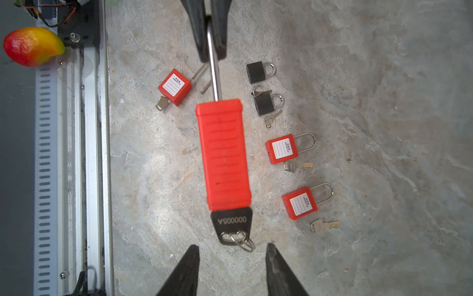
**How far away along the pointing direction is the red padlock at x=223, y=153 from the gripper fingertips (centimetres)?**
~1.9 cm.

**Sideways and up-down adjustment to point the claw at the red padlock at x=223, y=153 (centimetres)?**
0.1 cm left; 5.0 cm up.

